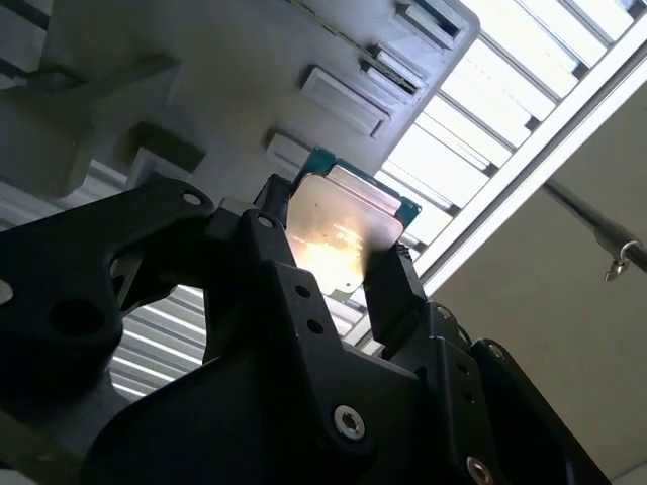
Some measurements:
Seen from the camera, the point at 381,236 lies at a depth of 140 mm.
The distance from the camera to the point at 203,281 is 105 mm.
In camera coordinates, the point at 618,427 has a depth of 1783 mm.
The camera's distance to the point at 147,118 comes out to 261 mm.
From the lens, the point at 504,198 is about 301 mm away.
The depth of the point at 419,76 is 248 mm.
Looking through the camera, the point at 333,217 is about 134 mm away.
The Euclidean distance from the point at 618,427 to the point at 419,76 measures 2204 mm.
